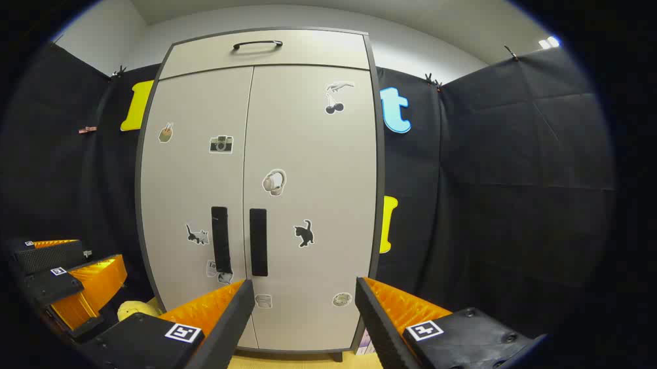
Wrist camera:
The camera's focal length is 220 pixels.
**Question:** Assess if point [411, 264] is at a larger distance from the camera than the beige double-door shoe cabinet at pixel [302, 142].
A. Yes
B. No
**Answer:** A

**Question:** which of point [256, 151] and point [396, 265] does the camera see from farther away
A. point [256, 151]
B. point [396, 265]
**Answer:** B

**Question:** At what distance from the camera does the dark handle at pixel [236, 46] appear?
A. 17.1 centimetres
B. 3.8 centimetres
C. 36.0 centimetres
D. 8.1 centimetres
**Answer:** C

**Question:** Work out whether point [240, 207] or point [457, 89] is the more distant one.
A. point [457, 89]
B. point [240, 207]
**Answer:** A

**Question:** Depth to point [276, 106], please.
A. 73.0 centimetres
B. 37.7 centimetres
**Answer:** B

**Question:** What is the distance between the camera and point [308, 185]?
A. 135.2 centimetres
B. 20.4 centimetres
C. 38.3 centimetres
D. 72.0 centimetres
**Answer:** C

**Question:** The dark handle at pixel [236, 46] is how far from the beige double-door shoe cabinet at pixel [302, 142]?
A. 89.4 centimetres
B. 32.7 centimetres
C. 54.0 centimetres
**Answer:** B

